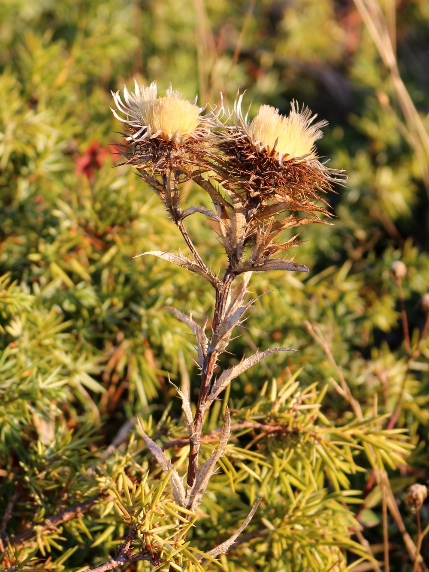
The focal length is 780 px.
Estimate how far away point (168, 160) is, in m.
0.174
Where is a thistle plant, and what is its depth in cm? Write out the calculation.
Pixel: (242, 216)
Edge pixels: (190, 508), (239, 96)
Span in pixels = √((239 − 190)² + (508 − 96)²) = 415 px
Actual span ≈ 9.6 cm
Depth = focal length × actual span ÷ span in pixels = 780 × 9.6 ÷ 415 = 18.0 cm
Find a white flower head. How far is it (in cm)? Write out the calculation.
Pixel: (159, 115)
Edge pixels: (110, 108), (209, 126)
Span in pixels = √((209 − 110)² + (126 − 108)²) = 101 px
Actual span ≈ 2.2 cm
Depth = focal length × actual span ÷ span in pixels = 780 × 2.2 ÷ 101 = 17.0 cm
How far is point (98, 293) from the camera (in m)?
0.281
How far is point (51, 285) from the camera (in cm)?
27.1
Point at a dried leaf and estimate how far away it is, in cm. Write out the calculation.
Pixel: (209, 466)
Edge pixels: (190, 508), (229, 410)
Span in pixels = √((229 − 190)² + (508 − 410)²) = 105 px
Actual span ≈ 2.6 cm
Depth = focal length × actual span ÷ span in pixels = 780 × 2.6 ÷ 105 = 19.3 cm
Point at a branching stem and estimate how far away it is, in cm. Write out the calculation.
Pixel: (207, 374)
Edge pixels: (188, 486), (228, 267)
Span in pixels = √((228 − 188)² + (486 − 267)²) = 223 px
Actual span ≈ 5.3 cm
Depth = focal length × actual span ÷ span in pixels = 780 × 5.3 ÷ 223 = 18.5 cm
